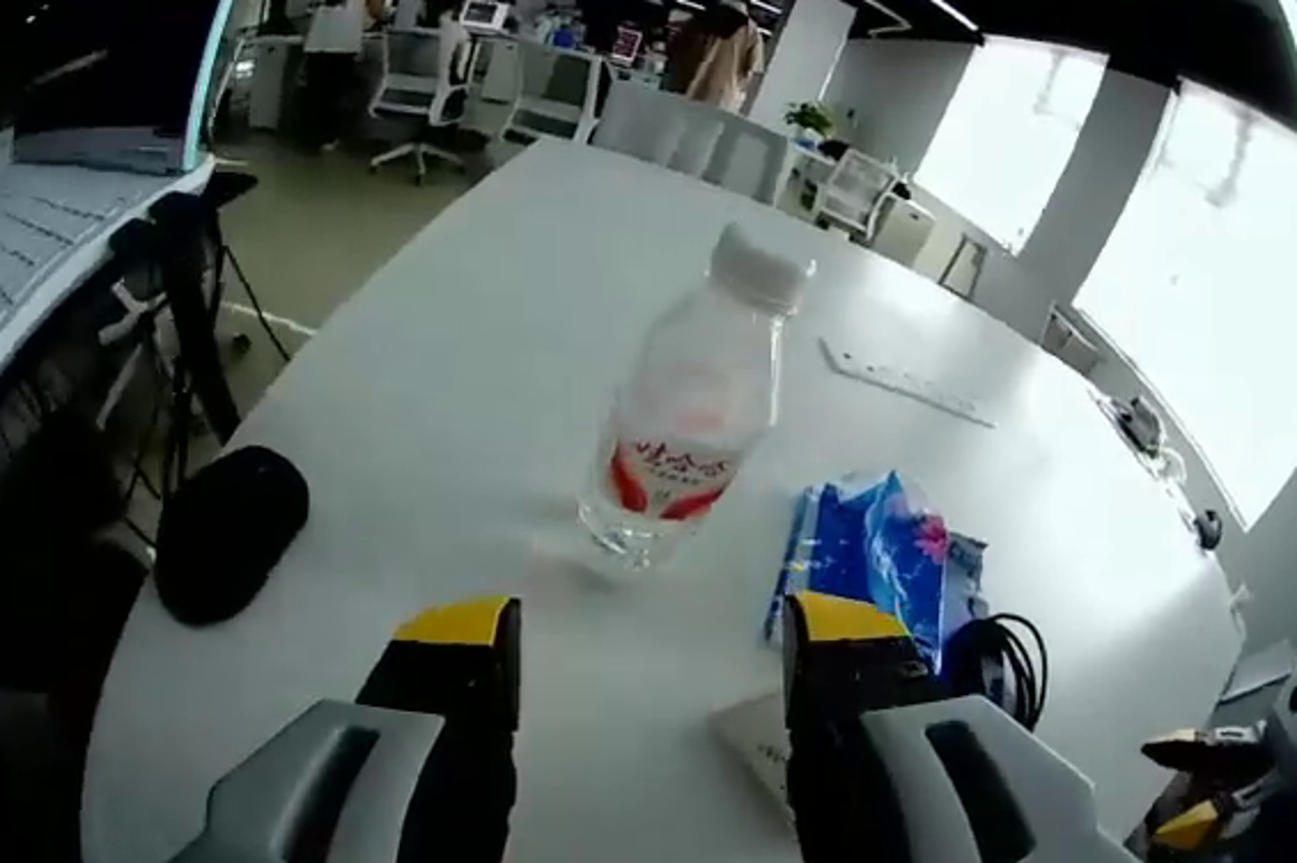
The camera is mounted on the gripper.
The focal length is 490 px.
> Depth of the bottle at 689,407 from the viewer? Answer in a sentence.
The bottle at 689,407 has a depth from the camera of 16 cm.
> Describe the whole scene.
A gripper with yellow-tipped black fingers reaches over a white table holding a clear plastic bottle, a blue package, a black computer mouse and a coil of black cable. Behind the table is an office with white chairs, desks, a green plant and bright windows.
> Could a parallel gripper set to 2.7 cm close around the bottle at 689,407?
no
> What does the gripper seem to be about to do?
Pick up the bottle
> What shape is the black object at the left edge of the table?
It is a rounded oval.
